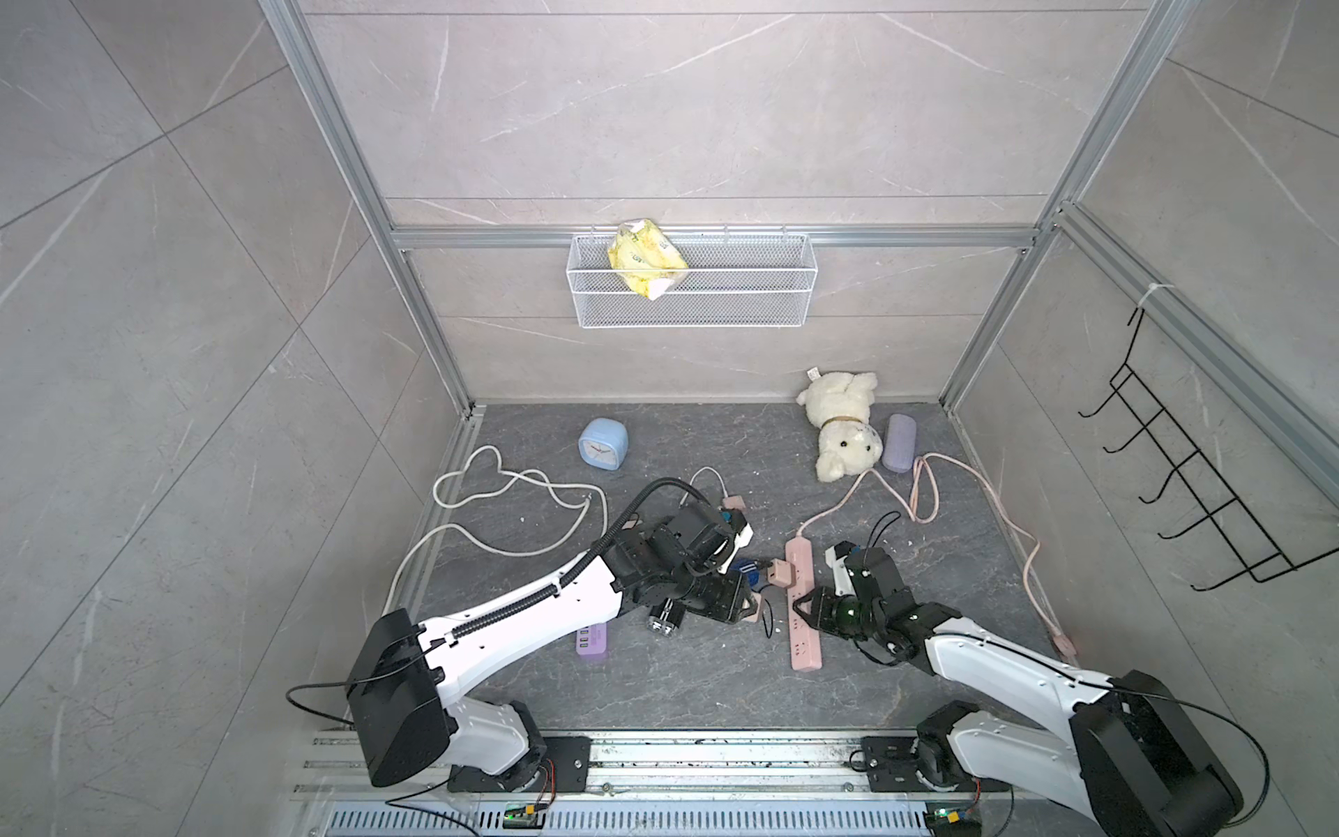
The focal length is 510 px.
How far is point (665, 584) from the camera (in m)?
0.549
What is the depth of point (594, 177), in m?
0.870
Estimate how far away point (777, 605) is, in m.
0.912
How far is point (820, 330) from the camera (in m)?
1.111
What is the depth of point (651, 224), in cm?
89.3
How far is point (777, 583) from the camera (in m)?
0.891
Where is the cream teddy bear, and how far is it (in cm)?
(849, 441), 104.9 cm
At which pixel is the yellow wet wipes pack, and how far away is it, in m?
(641, 250), 0.882 m
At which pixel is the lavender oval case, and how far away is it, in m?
(899, 453), 1.093 m
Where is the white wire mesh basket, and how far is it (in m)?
(730, 282), 0.908 m
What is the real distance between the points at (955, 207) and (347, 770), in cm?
136.2
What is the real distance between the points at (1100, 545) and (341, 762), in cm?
125.4
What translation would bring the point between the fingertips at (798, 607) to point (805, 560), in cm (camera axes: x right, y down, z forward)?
2.2, -7.2, 4.0
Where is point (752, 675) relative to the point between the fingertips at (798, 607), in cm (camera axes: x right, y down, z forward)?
-8.6, 9.9, -4.3
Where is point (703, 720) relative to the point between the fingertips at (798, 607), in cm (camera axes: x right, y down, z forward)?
-17.0, 14.9, -8.7
